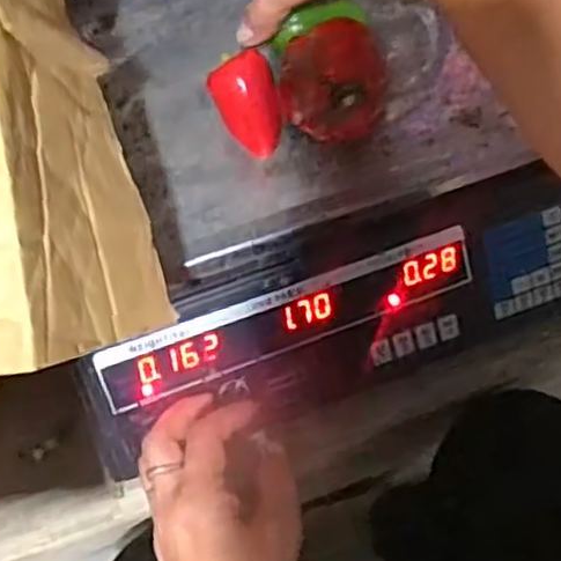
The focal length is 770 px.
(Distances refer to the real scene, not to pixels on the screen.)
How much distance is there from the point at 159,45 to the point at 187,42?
1.9 cm

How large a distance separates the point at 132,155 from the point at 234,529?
22.2 centimetres

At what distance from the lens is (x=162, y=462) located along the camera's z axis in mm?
427

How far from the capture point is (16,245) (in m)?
0.26

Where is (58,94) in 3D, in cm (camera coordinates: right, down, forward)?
(-9.1, -7.7, 31.0)

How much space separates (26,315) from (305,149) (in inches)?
9.60

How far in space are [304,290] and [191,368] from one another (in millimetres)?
82

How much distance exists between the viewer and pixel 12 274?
0.26m

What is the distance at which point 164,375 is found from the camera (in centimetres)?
46.3

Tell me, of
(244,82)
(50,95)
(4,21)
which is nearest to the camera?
(4,21)

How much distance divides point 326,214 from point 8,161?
0.746 ft

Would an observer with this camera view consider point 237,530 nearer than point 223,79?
Yes

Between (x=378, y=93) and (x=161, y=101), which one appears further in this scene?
(x=161, y=101)

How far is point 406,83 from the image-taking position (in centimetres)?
47.3

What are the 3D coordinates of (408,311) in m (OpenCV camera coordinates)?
(0.082, 0.019, 0.495)

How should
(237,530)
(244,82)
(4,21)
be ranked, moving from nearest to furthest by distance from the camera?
(4,21), (237,530), (244,82)

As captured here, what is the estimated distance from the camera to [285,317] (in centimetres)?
47.1

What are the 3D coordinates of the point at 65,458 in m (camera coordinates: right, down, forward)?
(-0.146, 0.119, 0.533)

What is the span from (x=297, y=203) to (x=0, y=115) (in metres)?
0.22

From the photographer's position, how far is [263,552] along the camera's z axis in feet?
1.29

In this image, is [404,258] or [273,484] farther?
[404,258]

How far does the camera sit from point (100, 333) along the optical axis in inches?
12.10

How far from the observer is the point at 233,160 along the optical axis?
0.46m
